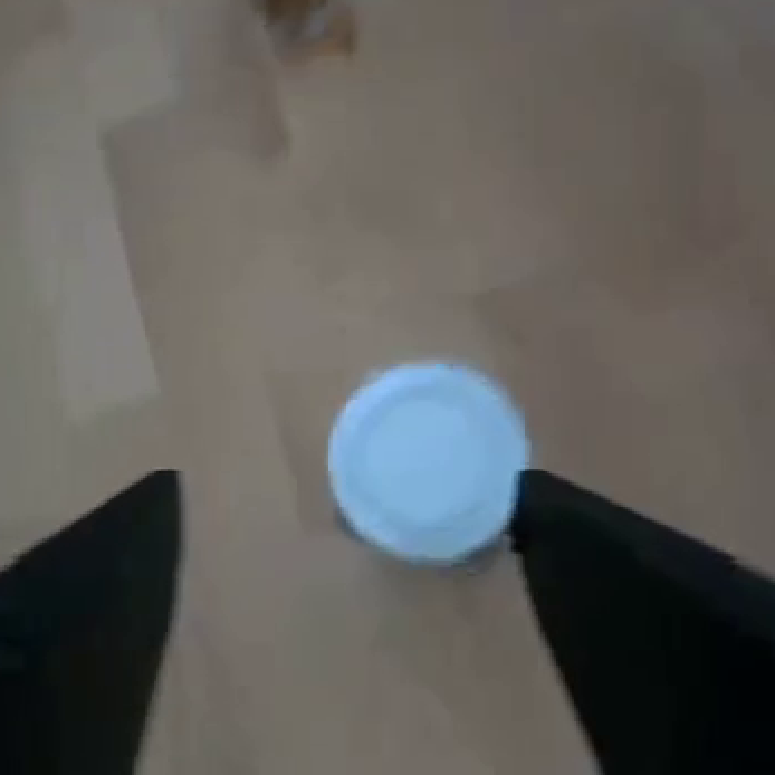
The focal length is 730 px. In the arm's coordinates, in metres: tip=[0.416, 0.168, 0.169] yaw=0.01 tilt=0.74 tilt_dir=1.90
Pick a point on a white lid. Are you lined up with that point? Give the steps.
White lid: pixel (425, 438)
Where the gripper would land if lowered vertically: (399, 539)
Error right in the picture ≈ 0.007 m
Error up in the picture ≈ 0.022 m
Picture right, in the arm's axes = (cos(yaw), sin(yaw)) = (cos(0.01), sin(0.01)) = (1.000, 0.010)
Picture up, in the arm's axes = (-sin(yaw), cos(yaw)) = (-0.010, 1.000)
Move = error right · picture right + error up · picture up = 0.007 · (1.000, 0.010) + 0.022 · (-0.010, 1.000) = (0.007, 0.022) m
Target = tip + move = (0.416, 0.168) + (0.007, 0.022) = (0.423, 0.190) m
Distance to move = √(0.007² + 0.022²) = 0.023 m
Lined up (within 0.02 m)? 0.023 ≥ 0.02, so no
